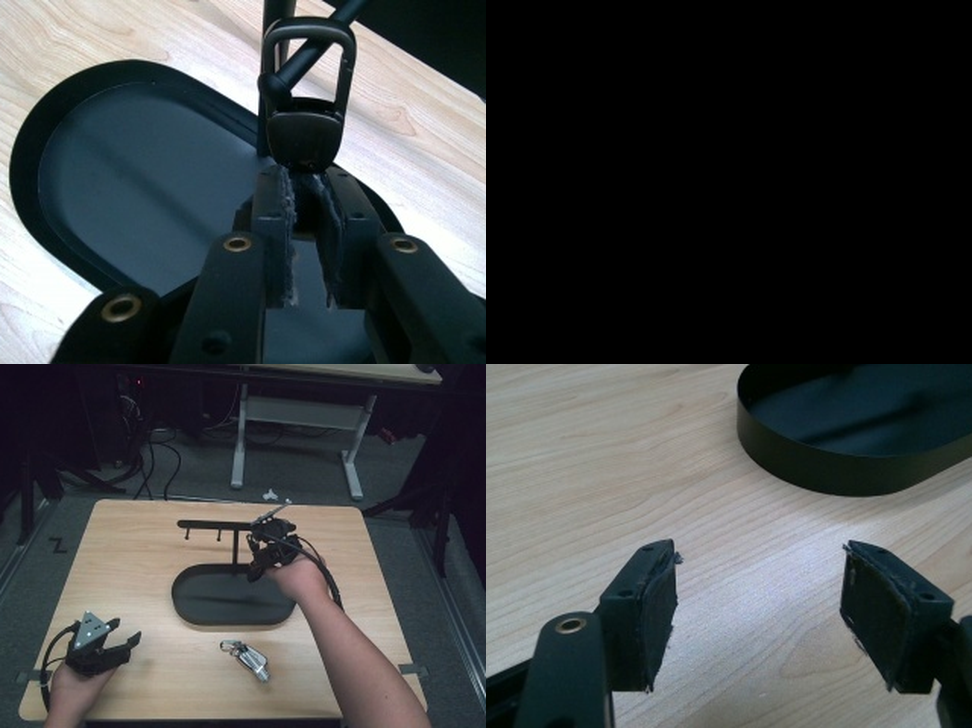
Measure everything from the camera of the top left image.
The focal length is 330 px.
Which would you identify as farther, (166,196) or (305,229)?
(166,196)

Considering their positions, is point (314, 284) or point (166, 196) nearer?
point (314, 284)

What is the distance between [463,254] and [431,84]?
14.9 cm

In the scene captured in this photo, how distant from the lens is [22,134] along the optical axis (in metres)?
0.242

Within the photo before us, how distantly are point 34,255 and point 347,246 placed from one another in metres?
0.249

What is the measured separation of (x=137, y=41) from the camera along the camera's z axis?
0.294m

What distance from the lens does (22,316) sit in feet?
0.789

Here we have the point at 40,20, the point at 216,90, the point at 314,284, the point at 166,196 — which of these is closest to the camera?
the point at 314,284

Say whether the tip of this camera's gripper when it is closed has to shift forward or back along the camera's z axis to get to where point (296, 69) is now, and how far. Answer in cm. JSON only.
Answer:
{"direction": "back", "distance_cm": 2.9}

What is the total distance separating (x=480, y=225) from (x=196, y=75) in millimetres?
264

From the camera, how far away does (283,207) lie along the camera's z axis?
0.271 ft

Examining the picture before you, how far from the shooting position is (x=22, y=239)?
254mm

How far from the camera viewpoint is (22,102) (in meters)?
0.282

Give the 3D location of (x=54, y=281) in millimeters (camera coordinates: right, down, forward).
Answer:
(-133, 70, 245)

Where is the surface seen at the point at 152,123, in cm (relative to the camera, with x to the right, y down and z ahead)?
(-7.1, -4.7, 27.1)

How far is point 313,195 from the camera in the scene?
3.78 inches

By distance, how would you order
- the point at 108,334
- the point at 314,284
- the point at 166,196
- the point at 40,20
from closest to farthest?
the point at 108,334 < the point at 314,284 < the point at 166,196 < the point at 40,20

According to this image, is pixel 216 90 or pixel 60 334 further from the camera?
pixel 216 90

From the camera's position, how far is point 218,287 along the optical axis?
0.061m

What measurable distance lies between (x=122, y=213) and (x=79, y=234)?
0.033 meters

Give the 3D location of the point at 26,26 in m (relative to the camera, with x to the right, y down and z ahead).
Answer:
(-0.184, -0.133, 0.300)

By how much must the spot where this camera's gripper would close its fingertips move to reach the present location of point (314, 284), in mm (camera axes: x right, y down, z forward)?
(33, 68, 125)

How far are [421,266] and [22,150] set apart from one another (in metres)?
0.265

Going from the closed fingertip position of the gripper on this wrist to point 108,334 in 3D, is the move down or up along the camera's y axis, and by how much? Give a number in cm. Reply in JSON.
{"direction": "down", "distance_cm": 1.8}

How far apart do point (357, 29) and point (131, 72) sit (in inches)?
7.89

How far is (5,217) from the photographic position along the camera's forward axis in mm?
258

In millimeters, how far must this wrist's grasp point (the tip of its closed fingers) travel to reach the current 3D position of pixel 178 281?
159
